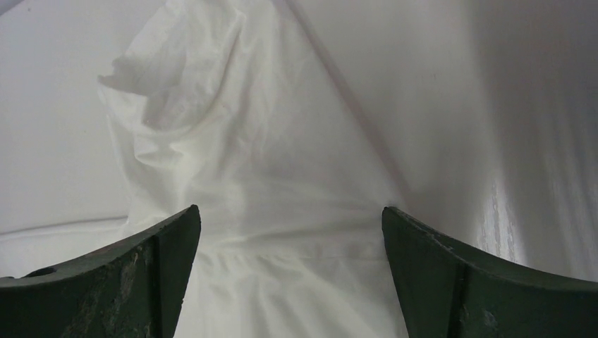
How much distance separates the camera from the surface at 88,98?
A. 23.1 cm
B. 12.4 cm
A
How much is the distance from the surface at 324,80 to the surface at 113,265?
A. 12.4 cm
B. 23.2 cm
A
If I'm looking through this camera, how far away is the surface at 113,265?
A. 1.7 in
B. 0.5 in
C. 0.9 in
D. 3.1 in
D
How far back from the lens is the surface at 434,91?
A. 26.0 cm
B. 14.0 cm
B
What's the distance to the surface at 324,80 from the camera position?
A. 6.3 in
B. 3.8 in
A
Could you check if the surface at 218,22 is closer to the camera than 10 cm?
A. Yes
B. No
B
